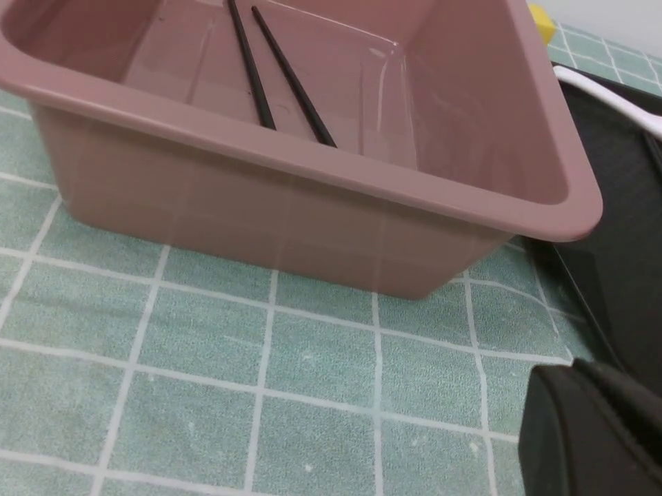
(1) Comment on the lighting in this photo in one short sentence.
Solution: The lighting is fairly even and soft, with no harsh shadows.
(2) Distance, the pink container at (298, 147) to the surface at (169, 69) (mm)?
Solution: 181
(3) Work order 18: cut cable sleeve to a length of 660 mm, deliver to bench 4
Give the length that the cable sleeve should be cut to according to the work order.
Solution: 660 mm
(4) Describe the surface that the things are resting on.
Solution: green cloth with white grid lines
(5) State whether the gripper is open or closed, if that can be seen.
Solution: can't tell from this view
